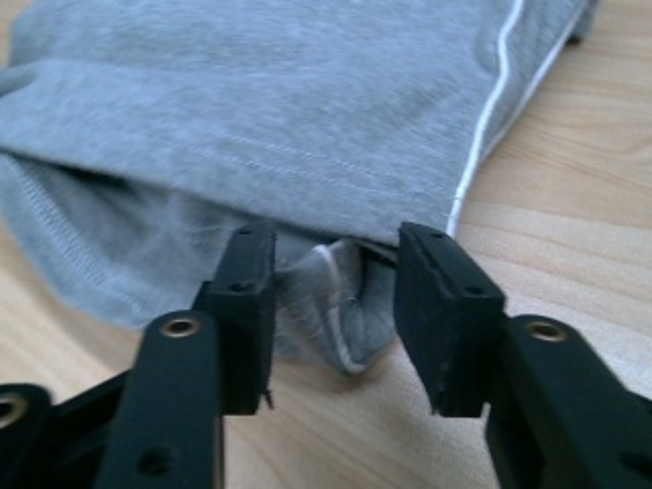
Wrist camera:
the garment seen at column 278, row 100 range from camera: 5.4 in.
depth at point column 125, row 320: 4.9 in.
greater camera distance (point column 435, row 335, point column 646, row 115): Point column 646, row 115.
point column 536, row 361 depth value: 2.4 in.
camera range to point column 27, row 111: 6.0 in.
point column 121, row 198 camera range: 5.6 in.
